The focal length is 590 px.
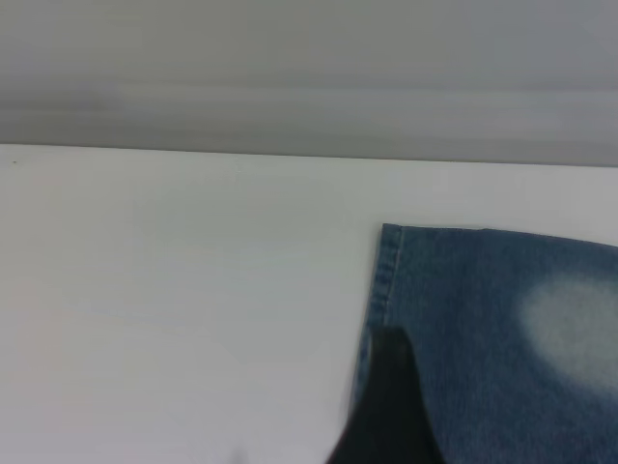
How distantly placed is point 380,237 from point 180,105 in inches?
8.88

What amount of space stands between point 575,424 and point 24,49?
0.527m

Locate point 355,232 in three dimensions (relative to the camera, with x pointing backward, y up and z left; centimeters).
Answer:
(-51.5, 0.6, -3.5)

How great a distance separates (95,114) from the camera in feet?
1.859

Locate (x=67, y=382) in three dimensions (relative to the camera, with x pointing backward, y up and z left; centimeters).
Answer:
(-43.2, -10.4, 18.0)

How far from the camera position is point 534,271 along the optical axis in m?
0.502

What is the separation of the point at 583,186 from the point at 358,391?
0.298 m

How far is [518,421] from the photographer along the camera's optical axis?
0.442 meters

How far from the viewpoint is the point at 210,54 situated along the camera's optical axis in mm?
503

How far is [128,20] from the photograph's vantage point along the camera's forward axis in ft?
1.538

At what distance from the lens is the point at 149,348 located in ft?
1.475

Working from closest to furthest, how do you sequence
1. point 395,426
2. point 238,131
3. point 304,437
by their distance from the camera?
point 395,426 → point 304,437 → point 238,131

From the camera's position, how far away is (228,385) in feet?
1.448

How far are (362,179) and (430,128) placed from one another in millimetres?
104

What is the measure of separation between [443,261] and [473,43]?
0.185 metres

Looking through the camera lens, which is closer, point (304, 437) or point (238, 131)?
point (304, 437)

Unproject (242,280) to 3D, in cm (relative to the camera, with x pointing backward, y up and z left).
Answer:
(-48.3, -3.4, 5.9)

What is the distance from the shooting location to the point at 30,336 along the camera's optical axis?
0.445m

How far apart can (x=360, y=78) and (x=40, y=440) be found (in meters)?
0.384

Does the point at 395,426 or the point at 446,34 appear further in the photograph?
the point at 446,34

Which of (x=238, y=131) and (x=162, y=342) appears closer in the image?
(x=162, y=342)

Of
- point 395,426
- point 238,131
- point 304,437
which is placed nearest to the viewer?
point 395,426

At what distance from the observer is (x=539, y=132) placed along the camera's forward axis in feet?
1.983
